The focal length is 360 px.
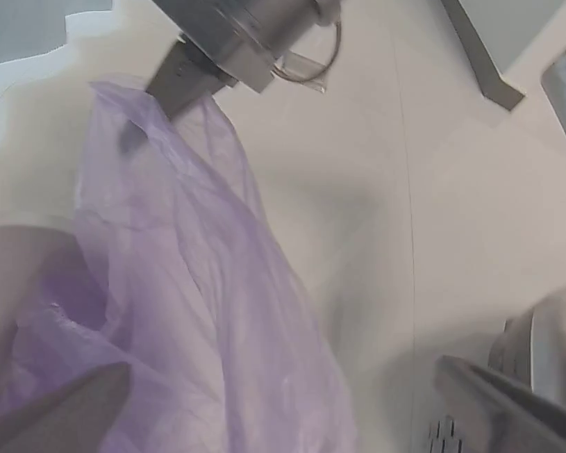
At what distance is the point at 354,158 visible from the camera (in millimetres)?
728

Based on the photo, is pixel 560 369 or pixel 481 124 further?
pixel 481 124

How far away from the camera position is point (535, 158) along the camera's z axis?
1.053 metres

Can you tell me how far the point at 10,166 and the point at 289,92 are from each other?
0.575m

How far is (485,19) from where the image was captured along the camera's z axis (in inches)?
48.07

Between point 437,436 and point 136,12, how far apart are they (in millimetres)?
1028

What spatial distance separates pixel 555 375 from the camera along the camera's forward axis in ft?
1.101

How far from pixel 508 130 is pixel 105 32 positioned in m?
1.244

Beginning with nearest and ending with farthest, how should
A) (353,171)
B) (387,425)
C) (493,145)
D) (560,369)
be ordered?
(560,369) < (387,425) < (353,171) < (493,145)

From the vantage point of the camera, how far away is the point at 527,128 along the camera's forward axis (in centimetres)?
114.7

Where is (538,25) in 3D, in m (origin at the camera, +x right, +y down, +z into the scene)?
(0.855, -0.642, 0.925)

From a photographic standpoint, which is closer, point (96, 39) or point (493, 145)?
point (96, 39)

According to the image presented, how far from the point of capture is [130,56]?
2.216ft

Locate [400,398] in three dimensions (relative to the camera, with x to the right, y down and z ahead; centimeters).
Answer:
(18.1, 26.9, 52.5)

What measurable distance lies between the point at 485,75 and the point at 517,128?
235 mm

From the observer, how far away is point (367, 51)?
991mm

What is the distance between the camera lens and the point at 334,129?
2.465 feet

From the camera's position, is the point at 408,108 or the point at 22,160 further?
the point at 408,108

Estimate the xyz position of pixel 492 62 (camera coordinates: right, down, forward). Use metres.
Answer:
(0.789, -0.594, 1.142)

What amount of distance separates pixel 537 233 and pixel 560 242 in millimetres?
101

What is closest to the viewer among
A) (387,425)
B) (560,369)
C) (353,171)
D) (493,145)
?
(560,369)

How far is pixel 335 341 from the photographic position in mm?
542

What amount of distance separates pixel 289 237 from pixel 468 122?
752 millimetres
